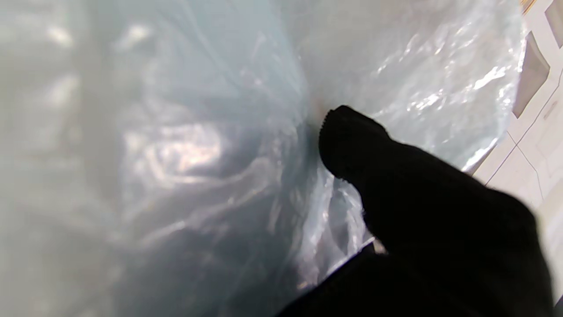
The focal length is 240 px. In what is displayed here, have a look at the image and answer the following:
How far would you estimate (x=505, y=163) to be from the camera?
22.71 inches

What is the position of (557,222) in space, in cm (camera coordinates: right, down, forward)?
(76.1, 17.7, 64.3)

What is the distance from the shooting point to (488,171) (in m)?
0.564

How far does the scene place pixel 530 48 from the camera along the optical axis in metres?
0.615

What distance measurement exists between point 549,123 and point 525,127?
96mm

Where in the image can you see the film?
[185,145]

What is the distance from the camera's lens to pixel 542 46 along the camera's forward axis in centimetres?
62.9

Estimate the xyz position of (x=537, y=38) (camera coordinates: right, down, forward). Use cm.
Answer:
(68.5, -31.8, 62.5)

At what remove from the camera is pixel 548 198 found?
24.66 inches

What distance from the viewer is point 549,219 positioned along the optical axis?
24.92 inches

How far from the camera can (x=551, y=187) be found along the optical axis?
0.627 m

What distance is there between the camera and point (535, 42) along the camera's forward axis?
62.2cm
